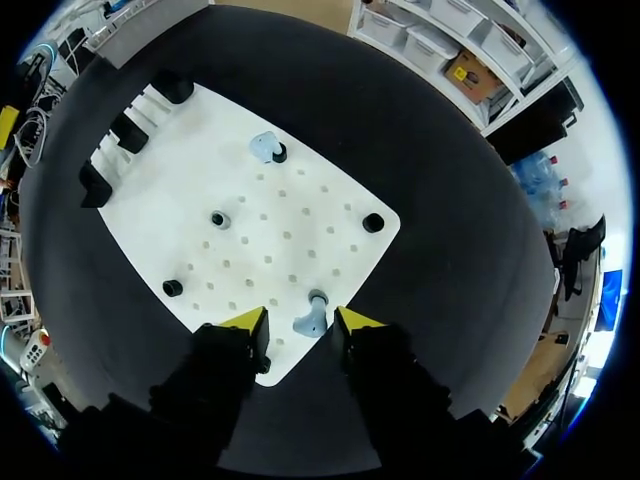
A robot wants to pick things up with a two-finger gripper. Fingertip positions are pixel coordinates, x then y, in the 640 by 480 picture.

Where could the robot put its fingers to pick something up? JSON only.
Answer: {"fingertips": [[294, 290], [331, 331]]}

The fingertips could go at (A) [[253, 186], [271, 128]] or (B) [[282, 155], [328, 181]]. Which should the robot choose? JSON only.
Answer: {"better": "A", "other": "finger_hits_object"}

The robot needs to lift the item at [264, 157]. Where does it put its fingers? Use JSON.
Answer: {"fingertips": [[236, 140], [307, 183]]}

